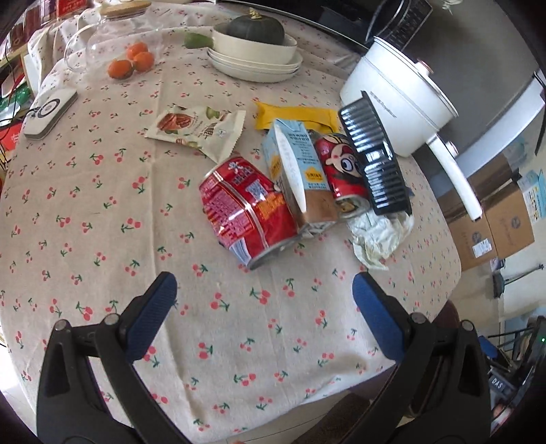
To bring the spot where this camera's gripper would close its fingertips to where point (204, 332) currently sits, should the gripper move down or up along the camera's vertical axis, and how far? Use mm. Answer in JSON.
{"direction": "down", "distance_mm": 57}

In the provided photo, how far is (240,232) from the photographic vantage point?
0.154 meters

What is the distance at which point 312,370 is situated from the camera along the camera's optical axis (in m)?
0.149

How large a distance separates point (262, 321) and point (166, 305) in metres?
0.095

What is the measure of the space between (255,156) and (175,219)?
0.379ft

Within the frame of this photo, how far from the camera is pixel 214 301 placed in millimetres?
156

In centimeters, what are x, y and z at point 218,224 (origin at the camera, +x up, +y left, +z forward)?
(-0.7, 3.7, 16.8)

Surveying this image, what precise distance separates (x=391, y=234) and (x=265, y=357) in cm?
15.9

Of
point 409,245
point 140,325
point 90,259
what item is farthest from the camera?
point 409,245

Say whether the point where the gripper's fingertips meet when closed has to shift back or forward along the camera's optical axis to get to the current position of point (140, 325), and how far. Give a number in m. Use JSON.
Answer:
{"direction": "back", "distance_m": 0.065}

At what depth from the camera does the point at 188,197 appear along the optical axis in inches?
7.36

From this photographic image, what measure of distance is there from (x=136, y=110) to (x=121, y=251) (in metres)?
0.182

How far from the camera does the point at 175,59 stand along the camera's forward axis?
275 millimetres

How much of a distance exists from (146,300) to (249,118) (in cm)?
25.4

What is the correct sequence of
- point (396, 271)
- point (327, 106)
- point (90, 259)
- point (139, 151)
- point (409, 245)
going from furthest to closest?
1. point (327, 106)
2. point (409, 245)
3. point (396, 271)
4. point (139, 151)
5. point (90, 259)

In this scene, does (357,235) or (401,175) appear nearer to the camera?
(401,175)

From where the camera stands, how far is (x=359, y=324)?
175mm

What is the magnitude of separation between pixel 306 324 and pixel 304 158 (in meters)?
0.154

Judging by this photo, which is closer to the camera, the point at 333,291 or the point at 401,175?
the point at 401,175

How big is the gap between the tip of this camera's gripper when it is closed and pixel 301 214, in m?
0.060

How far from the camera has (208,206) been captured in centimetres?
16.7

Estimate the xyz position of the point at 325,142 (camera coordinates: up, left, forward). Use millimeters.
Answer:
(80, -68, 216)

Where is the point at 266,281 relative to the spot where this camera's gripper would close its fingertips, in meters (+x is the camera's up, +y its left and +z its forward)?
(-0.024, -0.002, 0.047)

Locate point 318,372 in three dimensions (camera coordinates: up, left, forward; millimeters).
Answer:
(-142, -50, 146)

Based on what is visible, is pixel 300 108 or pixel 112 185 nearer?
pixel 112 185

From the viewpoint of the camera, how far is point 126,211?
0.160 m

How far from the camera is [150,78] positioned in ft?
0.792
